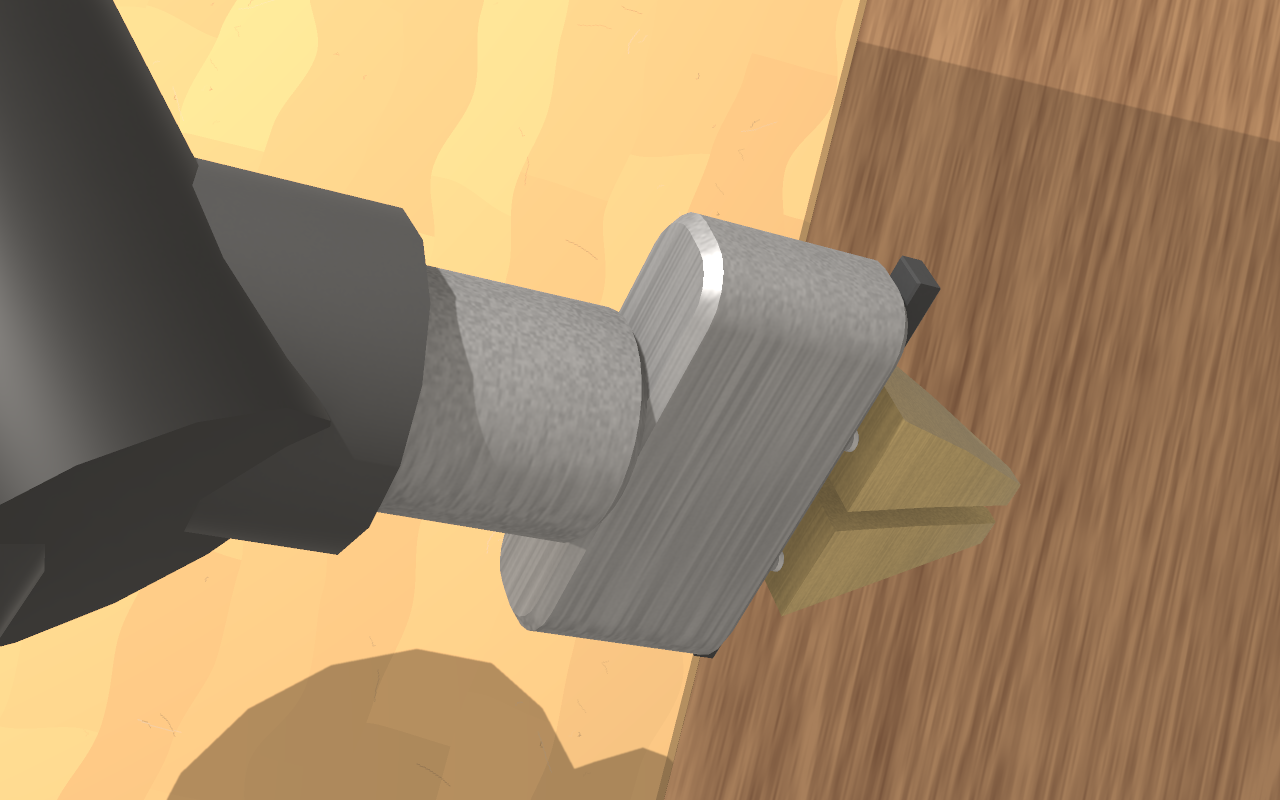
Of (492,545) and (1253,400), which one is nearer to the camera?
(492,545)

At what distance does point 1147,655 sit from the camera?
4.617ft

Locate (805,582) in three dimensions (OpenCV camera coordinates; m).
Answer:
(0.036, 0.039, 0.425)

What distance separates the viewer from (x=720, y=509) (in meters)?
0.406

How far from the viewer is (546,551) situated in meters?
0.412

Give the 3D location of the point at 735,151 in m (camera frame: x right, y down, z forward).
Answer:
(0.027, -0.071, 0.564)

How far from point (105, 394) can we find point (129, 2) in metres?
0.305

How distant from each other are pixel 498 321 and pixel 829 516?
0.302 ft

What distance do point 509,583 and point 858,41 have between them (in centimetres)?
115.5

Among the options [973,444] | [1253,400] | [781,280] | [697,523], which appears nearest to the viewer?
[781,280]

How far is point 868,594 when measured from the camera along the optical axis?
1418 mm

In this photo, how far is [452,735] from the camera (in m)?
0.526

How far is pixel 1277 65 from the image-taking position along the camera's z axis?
1.512 meters

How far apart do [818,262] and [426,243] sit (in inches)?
7.61

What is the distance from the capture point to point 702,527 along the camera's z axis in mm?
407

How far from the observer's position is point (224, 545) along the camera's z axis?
1.766 feet

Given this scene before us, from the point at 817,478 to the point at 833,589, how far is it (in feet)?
0.119

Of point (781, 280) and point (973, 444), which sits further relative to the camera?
point (973, 444)

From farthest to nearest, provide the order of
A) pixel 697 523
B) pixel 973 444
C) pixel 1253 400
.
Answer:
pixel 1253 400
pixel 973 444
pixel 697 523

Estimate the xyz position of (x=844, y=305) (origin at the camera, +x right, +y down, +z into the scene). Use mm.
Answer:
(40, -18, 387)

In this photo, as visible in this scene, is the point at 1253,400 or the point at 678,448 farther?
the point at 1253,400

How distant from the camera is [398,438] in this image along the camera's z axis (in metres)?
0.349

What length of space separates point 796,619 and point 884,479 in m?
1.013
